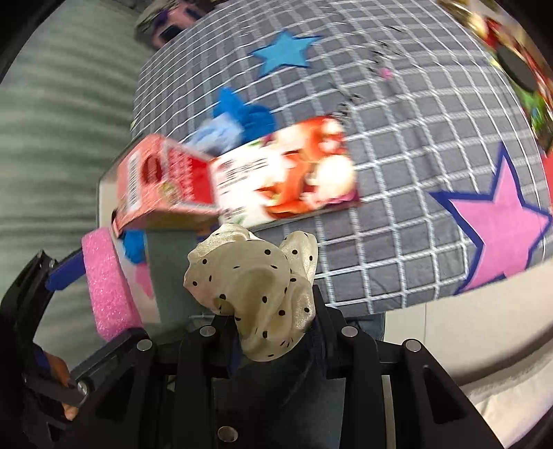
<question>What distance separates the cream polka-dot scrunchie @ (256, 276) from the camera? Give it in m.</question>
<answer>0.092</answer>
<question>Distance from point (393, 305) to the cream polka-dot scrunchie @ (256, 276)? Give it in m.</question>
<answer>0.191</answer>
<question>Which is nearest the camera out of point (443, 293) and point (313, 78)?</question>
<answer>point (443, 293)</answer>
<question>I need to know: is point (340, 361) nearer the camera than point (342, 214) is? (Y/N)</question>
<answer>Y</answer>
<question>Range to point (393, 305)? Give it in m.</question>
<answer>0.207</answer>
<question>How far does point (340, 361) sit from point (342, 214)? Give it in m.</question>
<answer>0.186</answer>
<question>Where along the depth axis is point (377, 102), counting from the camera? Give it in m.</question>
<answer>0.210</answer>
